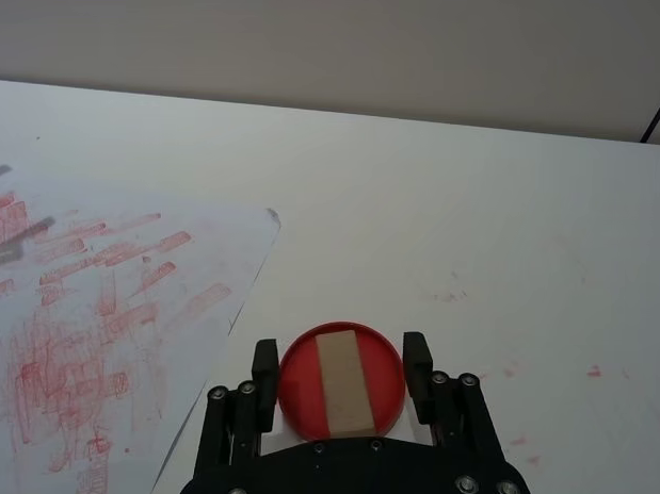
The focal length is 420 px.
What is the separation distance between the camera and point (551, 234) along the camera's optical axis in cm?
28.3

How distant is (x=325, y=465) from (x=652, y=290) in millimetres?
239

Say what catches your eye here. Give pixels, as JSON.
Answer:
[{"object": "stamp", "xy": [342, 381]}]

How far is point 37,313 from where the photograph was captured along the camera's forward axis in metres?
0.247

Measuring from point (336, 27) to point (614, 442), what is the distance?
1.089 feet

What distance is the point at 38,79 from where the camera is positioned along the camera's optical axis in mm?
462

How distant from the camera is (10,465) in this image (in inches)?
7.45

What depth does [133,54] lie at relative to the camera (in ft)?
1.344

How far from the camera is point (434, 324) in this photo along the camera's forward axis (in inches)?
9.24

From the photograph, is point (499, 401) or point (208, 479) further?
point (499, 401)

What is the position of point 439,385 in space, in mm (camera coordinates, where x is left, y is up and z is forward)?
(-38, -49, 147)

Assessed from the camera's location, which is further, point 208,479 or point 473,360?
point 473,360

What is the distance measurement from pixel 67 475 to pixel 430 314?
7.57 inches

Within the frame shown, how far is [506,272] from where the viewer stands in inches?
10.25

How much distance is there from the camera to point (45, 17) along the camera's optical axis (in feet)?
1.317

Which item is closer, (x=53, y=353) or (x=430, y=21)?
(x=53, y=353)

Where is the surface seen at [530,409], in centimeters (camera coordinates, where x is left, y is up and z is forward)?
(-9.5, -7.7, 19.9)

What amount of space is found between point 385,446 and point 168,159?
0.313 meters
